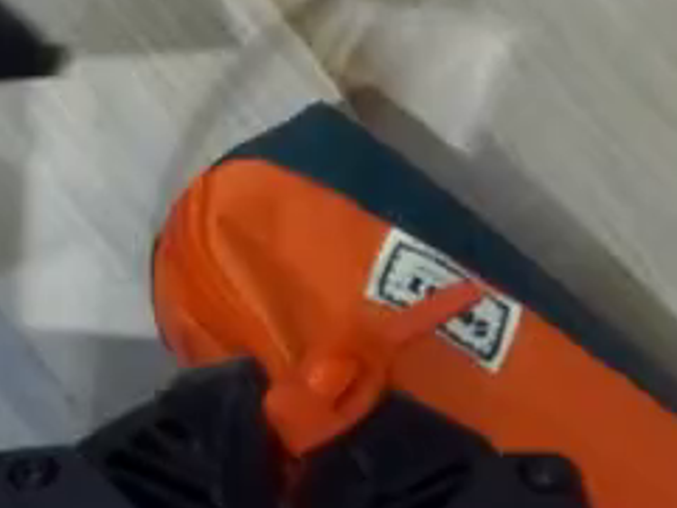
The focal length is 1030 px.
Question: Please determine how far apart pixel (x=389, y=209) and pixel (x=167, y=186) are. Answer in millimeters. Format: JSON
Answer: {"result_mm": 119}

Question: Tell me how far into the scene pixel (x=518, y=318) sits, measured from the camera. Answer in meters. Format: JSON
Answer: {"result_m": 0.225}

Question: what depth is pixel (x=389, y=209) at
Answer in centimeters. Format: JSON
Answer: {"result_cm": 22.8}

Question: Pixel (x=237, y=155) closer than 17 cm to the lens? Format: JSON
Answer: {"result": false}

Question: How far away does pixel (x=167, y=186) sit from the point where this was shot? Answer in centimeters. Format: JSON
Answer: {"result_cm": 32.6}

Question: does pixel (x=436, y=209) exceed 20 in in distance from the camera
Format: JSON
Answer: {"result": false}

